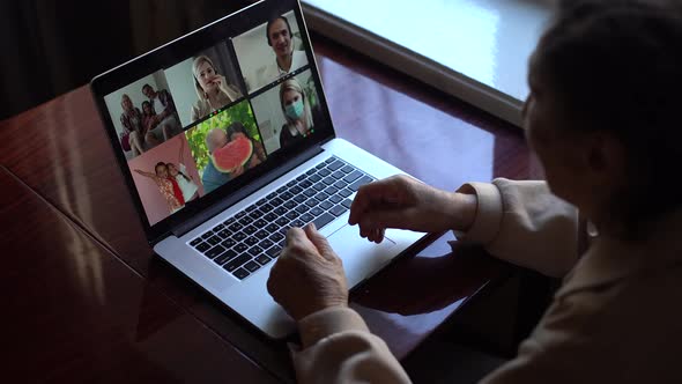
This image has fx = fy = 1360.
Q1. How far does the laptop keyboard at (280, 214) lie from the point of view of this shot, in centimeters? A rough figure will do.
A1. Roughly 192 centimeters

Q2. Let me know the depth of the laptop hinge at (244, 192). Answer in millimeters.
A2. Roughly 1954 millimeters

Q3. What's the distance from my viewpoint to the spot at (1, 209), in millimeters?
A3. Roughly 1981 millimeters

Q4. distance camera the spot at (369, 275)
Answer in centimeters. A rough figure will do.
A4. Roughly 183 centimeters

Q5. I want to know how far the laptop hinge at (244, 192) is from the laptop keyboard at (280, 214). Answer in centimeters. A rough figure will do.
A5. Roughly 7 centimeters

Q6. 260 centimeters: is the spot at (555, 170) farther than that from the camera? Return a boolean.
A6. False

